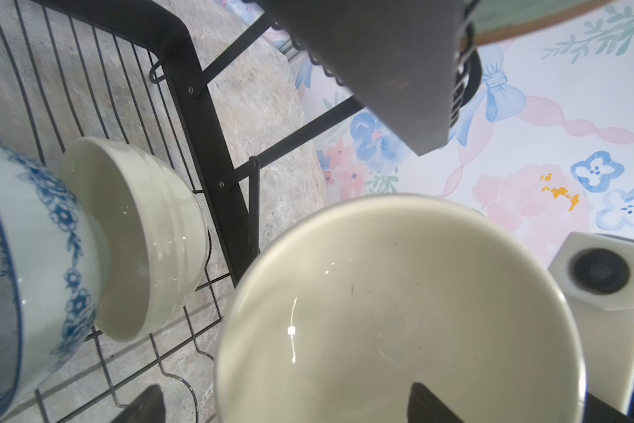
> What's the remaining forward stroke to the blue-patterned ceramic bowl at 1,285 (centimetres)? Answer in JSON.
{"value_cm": 7.2}
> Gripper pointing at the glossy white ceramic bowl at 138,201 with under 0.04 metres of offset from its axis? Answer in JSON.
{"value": false}
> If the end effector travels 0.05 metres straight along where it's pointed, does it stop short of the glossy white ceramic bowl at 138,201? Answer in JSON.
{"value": true}
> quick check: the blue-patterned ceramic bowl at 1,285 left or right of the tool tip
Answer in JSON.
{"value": "left"}
